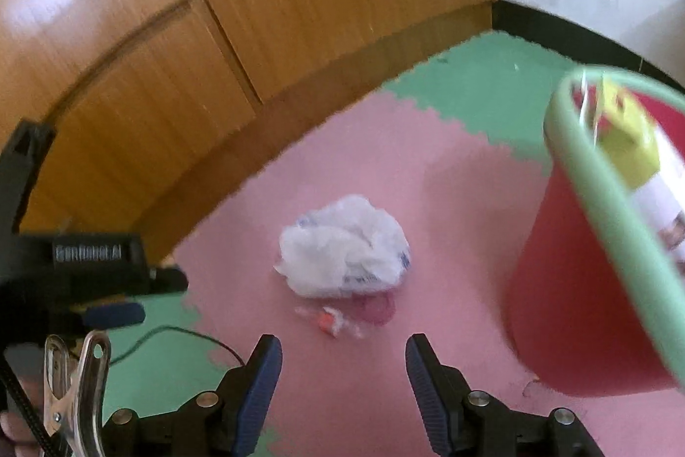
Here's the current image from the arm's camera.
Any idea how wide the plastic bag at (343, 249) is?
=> My estimate is 15.4 cm.
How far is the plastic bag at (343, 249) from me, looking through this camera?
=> Depth: 34.9 cm.
